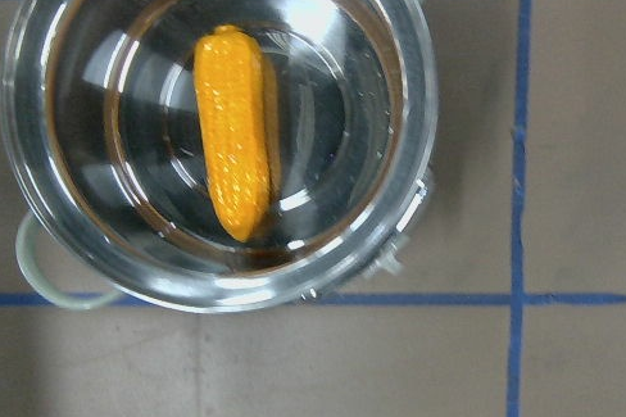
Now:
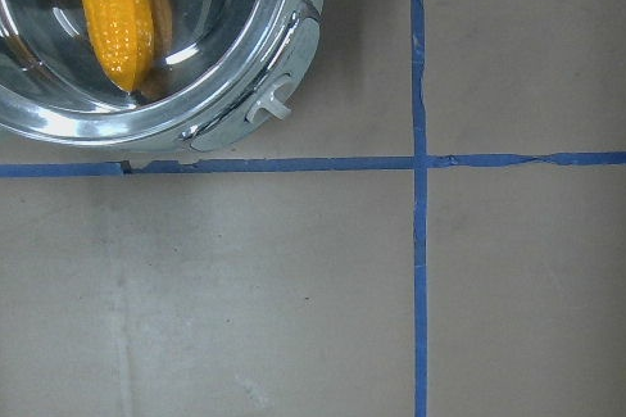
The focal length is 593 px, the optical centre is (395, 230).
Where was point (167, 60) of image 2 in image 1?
[277, 206]
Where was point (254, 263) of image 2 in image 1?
[345, 396]
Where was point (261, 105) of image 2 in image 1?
[380, 266]
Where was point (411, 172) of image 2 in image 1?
[507, 309]
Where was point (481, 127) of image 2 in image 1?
[580, 266]
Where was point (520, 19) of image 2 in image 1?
[622, 162]
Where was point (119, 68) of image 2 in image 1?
[237, 222]
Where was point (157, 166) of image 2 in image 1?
hidden
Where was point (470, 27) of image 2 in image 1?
[571, 168]
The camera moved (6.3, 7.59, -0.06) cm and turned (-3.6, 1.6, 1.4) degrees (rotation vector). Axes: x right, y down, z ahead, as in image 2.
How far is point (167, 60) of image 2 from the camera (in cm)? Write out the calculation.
Match in image 1: (277, 206)
Lens distortion: small
Corrected for the turn = (277, 206) rotated by (3.6, -1.6, -1.4) degrees = (258, 171)
Parallax in y = 171 − 60 = 111 px
Pixels from centre = 171 − 230 = -59 px
Depth = (focal length × move down − pixels from centre × move ahead) ÷ parallax = (593 × 7.59 − (-59) × (-0.06)) ÷ 111 = (4500.87 − 3.54) ÷ 111 = 4497.33 ÷ 111 = 40.5 cm
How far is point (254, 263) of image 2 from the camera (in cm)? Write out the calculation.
Match in image 1: (345, 396)
Lens distortion: small
Corrected for the turn = (345, 396) rotated by (3.6, -1.6, -1.4) degrees = (333, 358)
Parallax in y = 358 − 263 = 95 px
Pixels from centre = 358 − 230 = 128 px
Depth = (focal length × move down − pixels from centre × move ahead) ÷ parallax = (593 × 7.59 − 128 × (-0.06)) ÷ 95 = (4500.87 − (-7.68)) ÷ 95 = 4508.55 ÷ 95 = 47.5 cm
